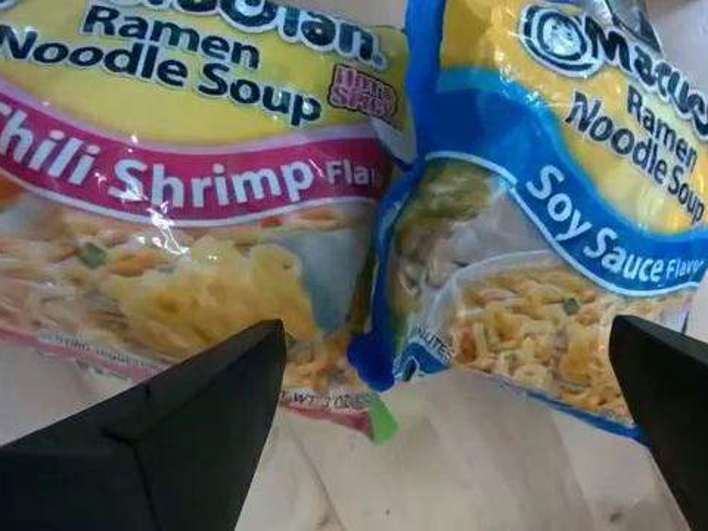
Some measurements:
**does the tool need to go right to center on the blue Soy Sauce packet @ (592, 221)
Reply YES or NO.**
YES

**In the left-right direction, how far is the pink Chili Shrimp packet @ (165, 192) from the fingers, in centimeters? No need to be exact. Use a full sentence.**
The lateral shift required before the jaws line up with the pink Chili Shrimp packet @ (165, 192) is 6 centimeters left.

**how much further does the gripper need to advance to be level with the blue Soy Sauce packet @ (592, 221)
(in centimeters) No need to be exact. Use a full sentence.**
Looking down the gripper's axis, the fingertips are behind the blue Soy Sauce packet @ (592, 221) by 2 centimeters.

